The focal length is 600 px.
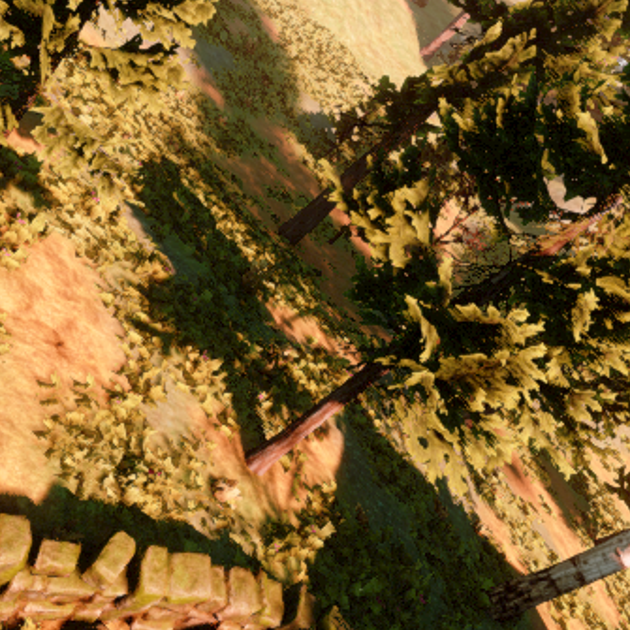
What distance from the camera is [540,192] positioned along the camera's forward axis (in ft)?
23.8

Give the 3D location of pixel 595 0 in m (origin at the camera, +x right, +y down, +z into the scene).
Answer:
(5.72, -6.57, 13.45)

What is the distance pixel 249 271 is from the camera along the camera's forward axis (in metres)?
13.6

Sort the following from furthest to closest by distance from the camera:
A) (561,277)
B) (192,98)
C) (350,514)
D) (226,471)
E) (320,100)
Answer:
(320,100) > (192,98) > (350,514) > (226,471) > (561,277)

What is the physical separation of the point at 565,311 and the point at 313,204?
1304 cm

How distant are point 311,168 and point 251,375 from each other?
669 inches

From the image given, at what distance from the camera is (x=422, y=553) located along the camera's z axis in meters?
11.8

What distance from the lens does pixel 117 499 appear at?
23.1ft

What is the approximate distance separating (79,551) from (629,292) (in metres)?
6.08

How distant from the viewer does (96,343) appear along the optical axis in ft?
28.2

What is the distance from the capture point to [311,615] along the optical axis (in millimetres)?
6811

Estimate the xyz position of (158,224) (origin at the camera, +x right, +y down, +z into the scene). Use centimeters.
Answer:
(-325, -185, 1199)

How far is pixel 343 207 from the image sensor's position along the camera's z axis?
8135 mm

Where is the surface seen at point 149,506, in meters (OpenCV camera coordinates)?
(-2.12, 2.42, 7.38)

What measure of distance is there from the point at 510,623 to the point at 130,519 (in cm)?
917

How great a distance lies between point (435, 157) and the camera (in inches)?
1115

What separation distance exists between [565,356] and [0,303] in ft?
23.3

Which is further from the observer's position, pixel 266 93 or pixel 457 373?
pixel 266 93

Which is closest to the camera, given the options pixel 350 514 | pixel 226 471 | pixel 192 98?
pixel 226 471

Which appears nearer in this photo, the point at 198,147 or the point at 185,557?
the point at 185,557

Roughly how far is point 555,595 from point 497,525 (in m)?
3.34

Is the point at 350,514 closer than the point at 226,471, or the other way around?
the point at 226,471

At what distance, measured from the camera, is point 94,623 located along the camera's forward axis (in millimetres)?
5826
